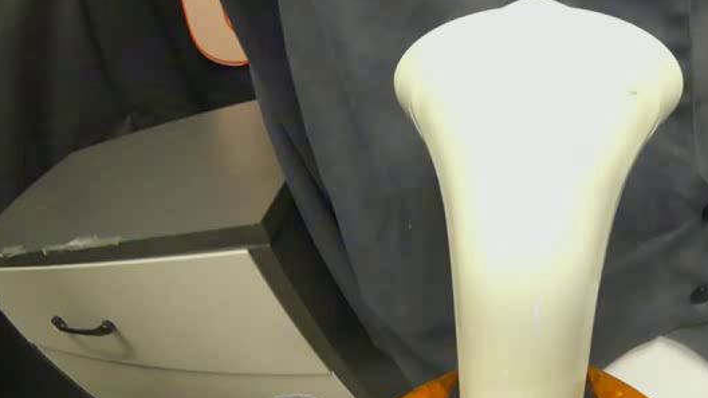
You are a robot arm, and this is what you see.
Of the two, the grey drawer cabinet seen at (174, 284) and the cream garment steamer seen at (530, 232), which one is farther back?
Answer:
grey drawer cabinet
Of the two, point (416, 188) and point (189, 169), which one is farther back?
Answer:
point (189, 169)
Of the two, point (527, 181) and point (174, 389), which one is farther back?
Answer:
point (174, 389)
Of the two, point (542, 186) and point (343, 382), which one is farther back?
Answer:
point (343, 382)
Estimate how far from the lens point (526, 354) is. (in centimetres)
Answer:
9.9
